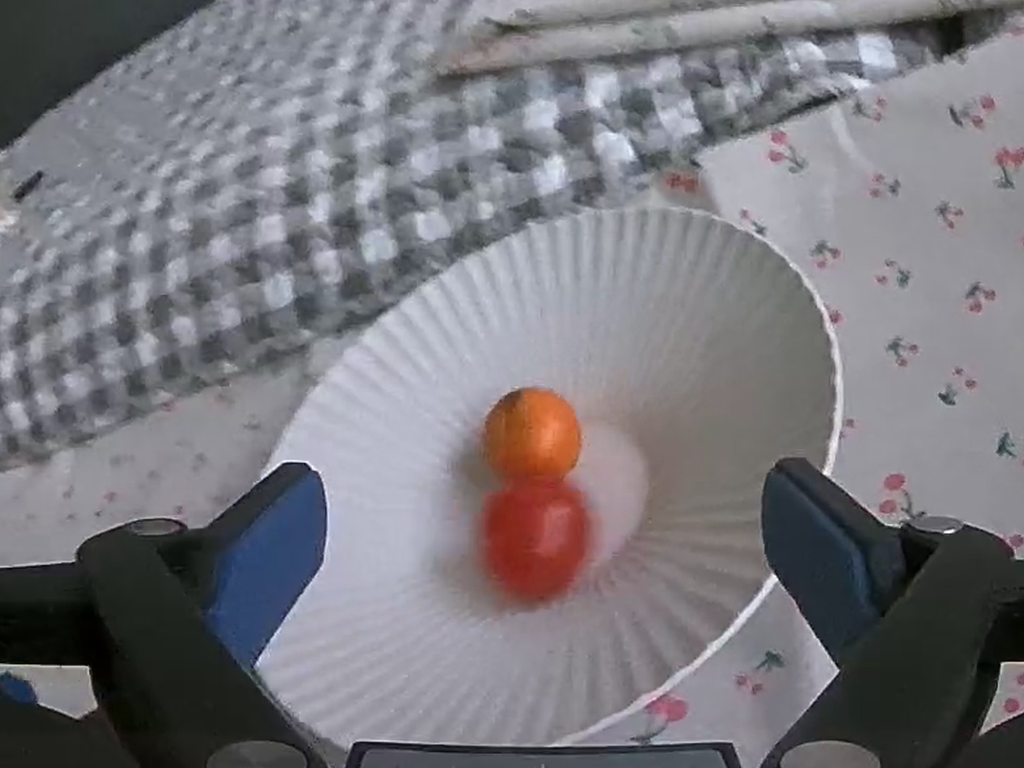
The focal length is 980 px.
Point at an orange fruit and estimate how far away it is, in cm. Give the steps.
Pixel: (532, 434)
Edges: (480, 436), (581, 436)
Size in pixels = 581 − 480 = 101 px
Physical size ≈ 3.5 cm
Depth = focal length × physical size / size in pixels = 980 × 3.5 / 101 = 34.0 cm
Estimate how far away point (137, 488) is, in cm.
46.6
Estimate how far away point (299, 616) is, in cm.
30.0
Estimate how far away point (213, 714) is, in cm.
6.2
